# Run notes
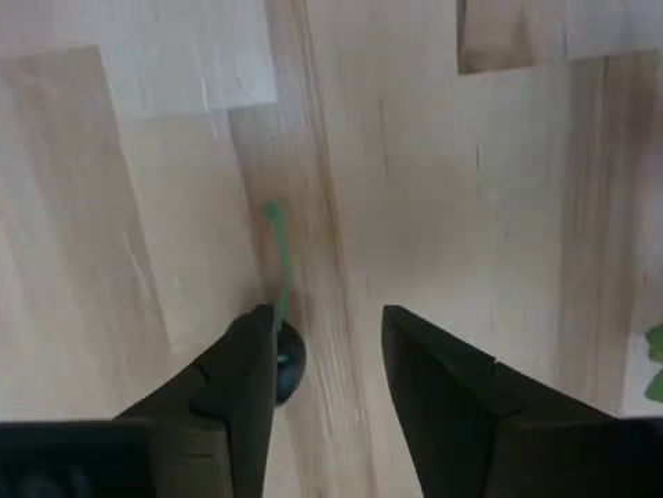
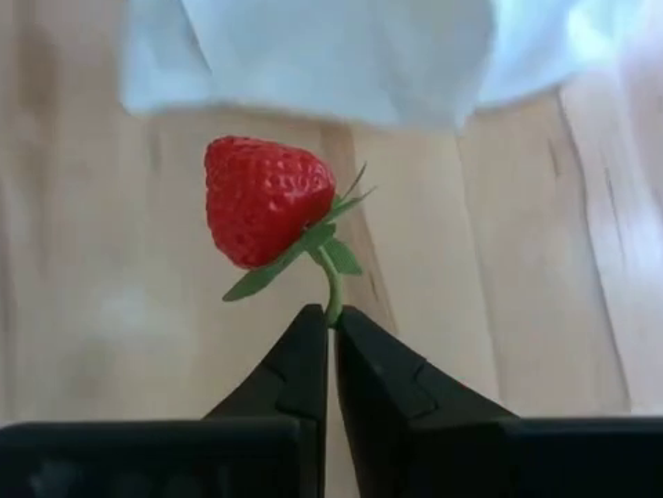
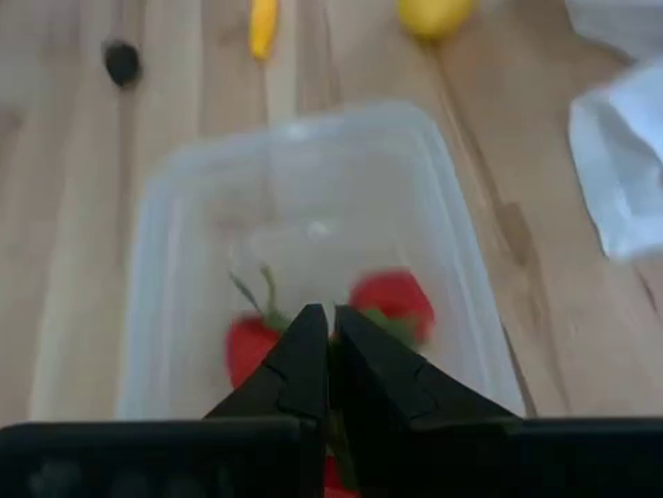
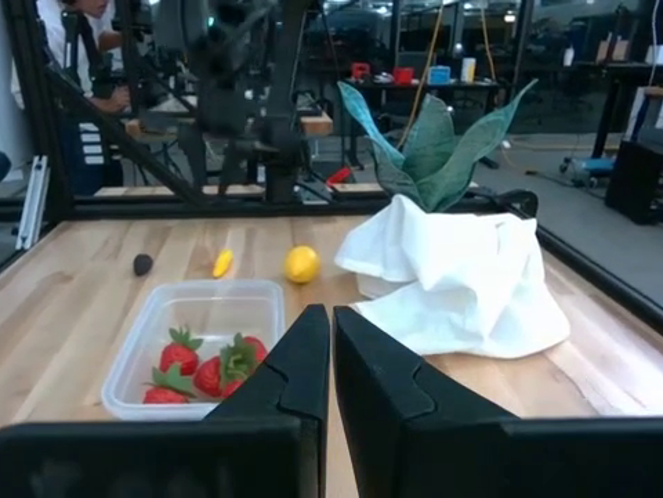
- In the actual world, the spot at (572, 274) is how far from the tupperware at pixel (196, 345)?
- 17.6 inches.
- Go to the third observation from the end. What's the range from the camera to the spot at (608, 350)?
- 7.5 inches.
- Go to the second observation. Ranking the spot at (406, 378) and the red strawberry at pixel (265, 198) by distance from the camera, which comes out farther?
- The red strawberry at pixel (265, 198).
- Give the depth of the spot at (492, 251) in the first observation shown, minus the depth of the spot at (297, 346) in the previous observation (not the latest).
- 1.7 inches.
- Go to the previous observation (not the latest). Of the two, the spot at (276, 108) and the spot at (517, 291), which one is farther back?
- The spot at (276, 108).
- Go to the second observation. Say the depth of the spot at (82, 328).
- 5.8 inches.
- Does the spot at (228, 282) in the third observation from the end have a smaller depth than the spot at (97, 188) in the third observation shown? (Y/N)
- Y.
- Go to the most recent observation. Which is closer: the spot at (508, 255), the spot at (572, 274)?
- The spot at (508, 255).
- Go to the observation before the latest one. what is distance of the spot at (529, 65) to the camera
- 9.1 inches.
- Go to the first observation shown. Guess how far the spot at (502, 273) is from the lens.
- 5.0 inches.
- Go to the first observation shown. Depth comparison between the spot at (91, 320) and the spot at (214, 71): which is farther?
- The spot at (91, 320).
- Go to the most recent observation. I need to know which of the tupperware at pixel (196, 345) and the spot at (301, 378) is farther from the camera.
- The tupperware at pixel (196, 345).
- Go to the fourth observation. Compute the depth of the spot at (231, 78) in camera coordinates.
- 19.4 inches.
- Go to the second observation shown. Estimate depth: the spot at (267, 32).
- 6.0 inches.
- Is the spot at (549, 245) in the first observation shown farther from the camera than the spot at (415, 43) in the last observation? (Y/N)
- N.
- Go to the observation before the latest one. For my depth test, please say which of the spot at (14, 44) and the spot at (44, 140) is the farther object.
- The spot at (14, 44).
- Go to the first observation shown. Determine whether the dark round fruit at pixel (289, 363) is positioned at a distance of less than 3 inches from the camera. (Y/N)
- N.
